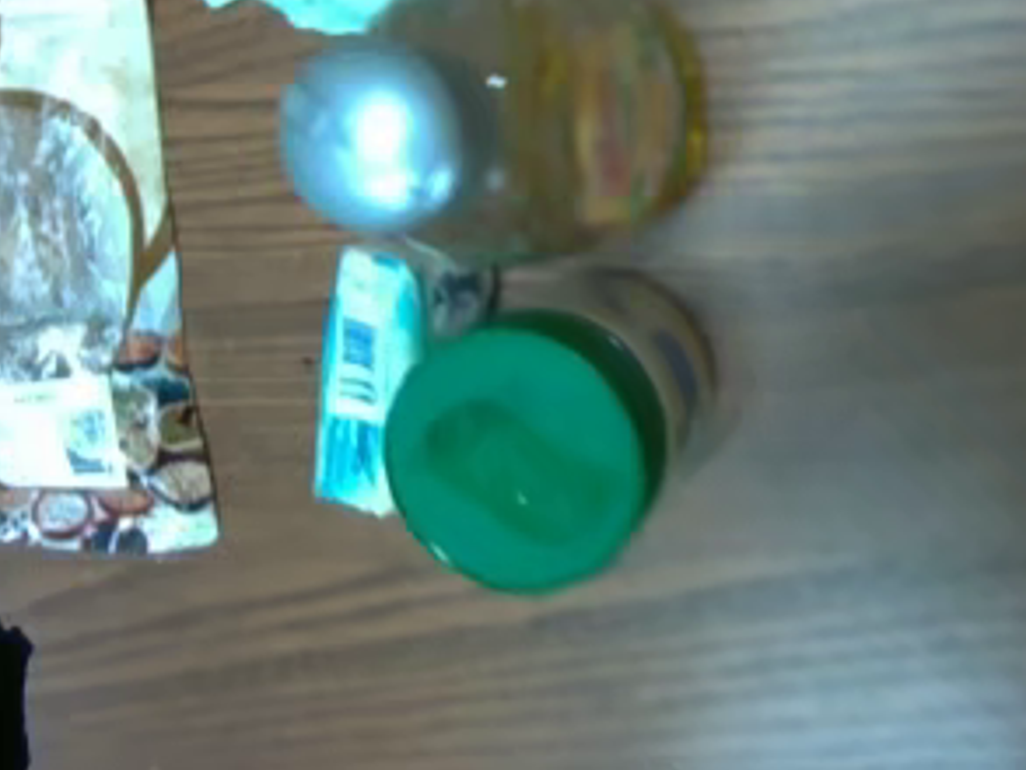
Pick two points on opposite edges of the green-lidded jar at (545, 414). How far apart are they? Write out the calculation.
Actual size ~ 6.1 cm
Edges: (495, 318), (617, 551)
Size in pixels = sqrt((617 - 495)**2 + (551 - 318)**2) = 263 px
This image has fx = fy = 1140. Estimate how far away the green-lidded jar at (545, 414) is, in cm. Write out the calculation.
Distance from the camera = focal length * actual size / size in pixels = 1140 * 6.1 / 263 = 26.4 cm
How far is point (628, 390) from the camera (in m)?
0.265
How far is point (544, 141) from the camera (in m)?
0.208
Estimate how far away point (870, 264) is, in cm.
32.0
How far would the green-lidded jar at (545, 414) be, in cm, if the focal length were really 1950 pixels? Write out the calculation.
Distance from the camera = focal length * actual size / size in pixels = 1950 * 6.1 / 263 = 45.2 cm
